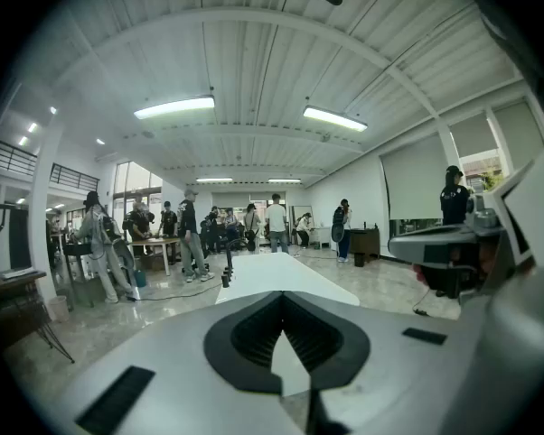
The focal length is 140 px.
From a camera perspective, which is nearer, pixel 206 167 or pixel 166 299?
pixel 166 299

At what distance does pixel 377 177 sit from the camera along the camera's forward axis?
2.878 m

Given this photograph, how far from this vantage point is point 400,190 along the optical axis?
2366mm

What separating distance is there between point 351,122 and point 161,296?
13.495 feet

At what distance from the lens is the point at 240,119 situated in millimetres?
2212

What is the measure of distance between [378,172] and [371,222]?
51.62 inches

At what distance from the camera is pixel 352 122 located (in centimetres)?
176.2

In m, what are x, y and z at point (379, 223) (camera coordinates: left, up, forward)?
(-2.706, -0.130, 2.890)

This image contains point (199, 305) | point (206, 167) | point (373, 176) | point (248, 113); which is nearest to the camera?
point (199, 305)

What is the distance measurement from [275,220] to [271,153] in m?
1.883

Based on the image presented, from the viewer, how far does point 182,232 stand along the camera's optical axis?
7.271ft

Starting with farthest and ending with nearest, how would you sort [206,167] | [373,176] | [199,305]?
1. [206,167]
2. [373,176]
3. [199,305]

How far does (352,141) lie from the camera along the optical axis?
2.786m

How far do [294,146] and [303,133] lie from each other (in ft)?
2.082

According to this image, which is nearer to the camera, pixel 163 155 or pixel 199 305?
pixel 199 305

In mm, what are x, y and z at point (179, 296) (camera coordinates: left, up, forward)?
(1450, -1206, 1711)

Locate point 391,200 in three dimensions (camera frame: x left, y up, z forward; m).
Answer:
(-2.856, 0.430, 2.597)

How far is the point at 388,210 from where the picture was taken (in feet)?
8.768

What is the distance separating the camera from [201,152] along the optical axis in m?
3.218

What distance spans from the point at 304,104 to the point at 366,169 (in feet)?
8.145

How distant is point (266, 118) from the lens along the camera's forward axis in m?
2.219

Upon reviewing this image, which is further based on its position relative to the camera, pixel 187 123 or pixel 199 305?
pixel 187 123

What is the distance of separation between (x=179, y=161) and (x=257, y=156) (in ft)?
7.702
